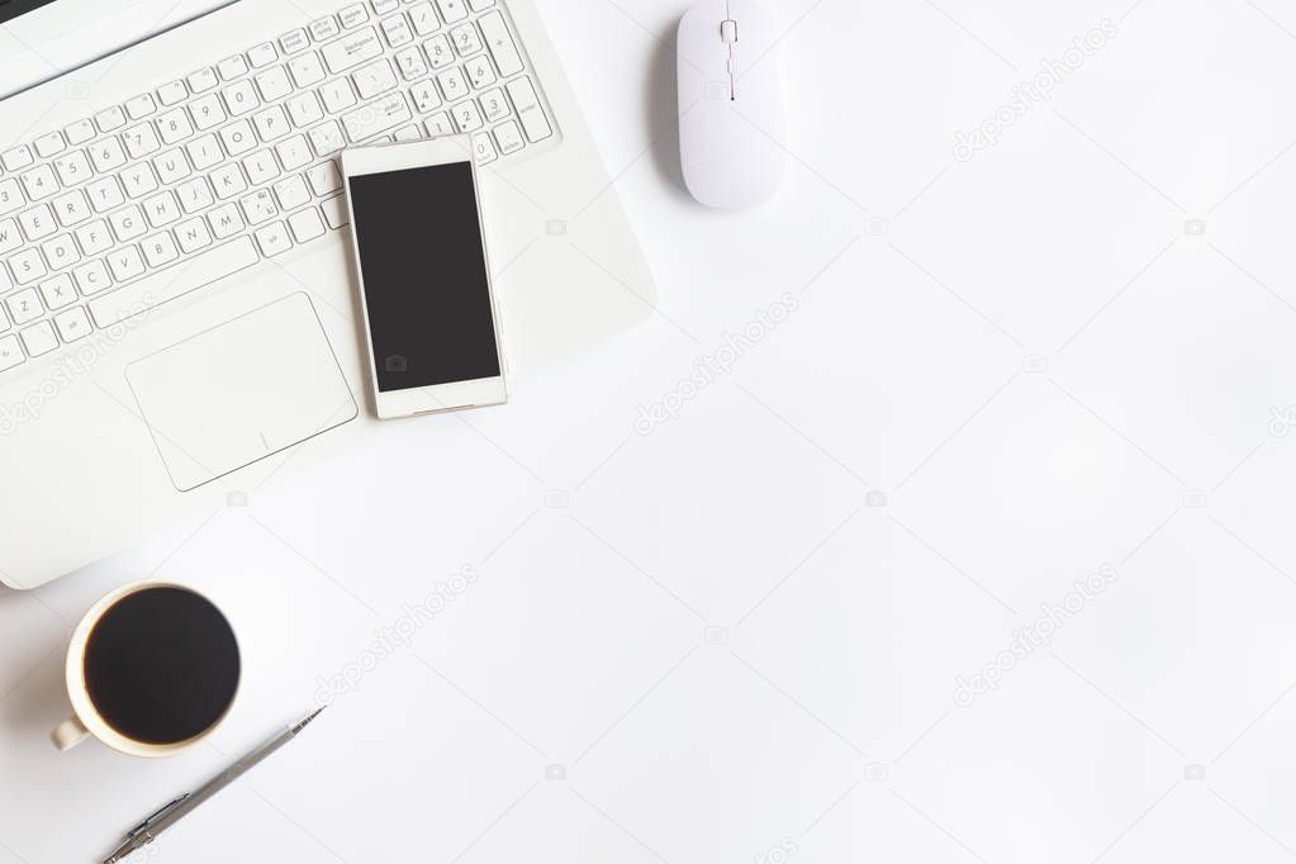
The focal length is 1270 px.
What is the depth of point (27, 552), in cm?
67.8
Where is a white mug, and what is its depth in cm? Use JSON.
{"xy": [85, 703], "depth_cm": 65.2}
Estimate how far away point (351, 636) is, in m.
0.701
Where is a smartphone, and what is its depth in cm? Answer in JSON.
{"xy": [423, 278], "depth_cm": 67.7}
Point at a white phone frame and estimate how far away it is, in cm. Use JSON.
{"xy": [436, 392], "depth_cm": 67.7}
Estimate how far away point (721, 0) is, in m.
0.693
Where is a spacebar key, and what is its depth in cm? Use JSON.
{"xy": [172, 283], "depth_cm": 67.4}
